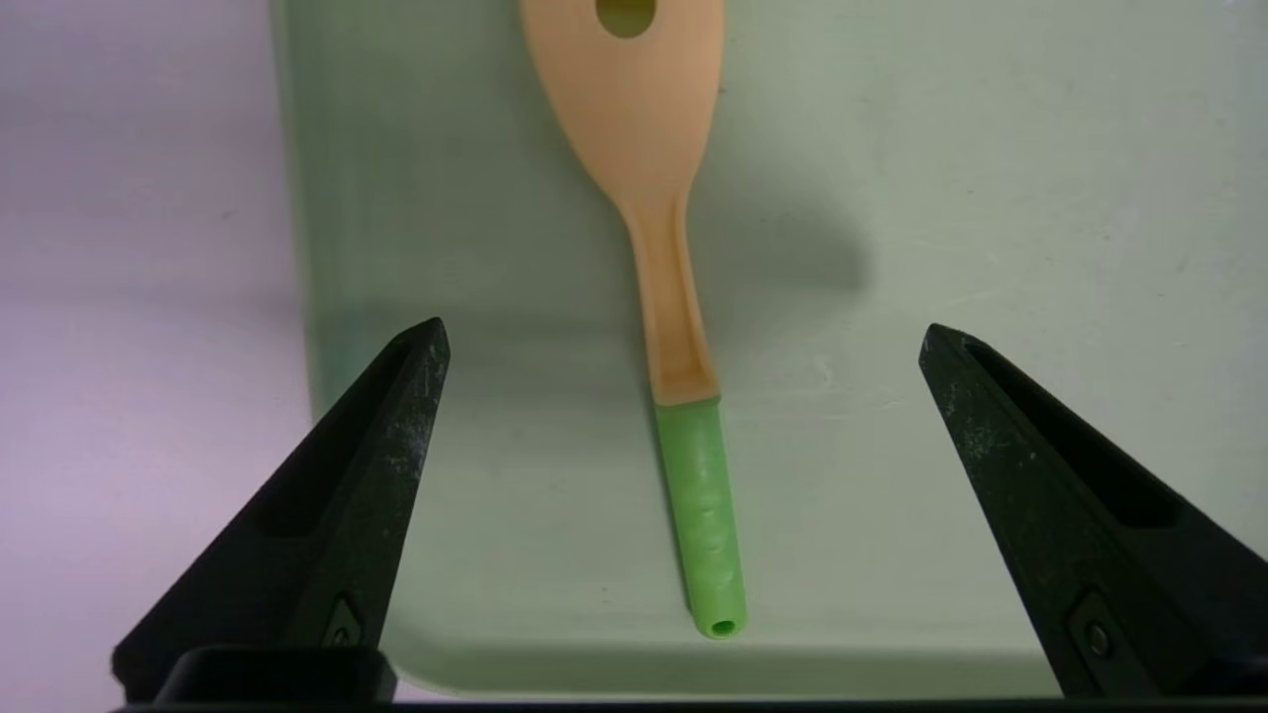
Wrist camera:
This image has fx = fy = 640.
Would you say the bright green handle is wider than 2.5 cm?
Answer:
no
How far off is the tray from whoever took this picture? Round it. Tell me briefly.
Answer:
Roughly 14 cm.
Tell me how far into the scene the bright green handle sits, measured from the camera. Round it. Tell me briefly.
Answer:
Looks like 14 cm.
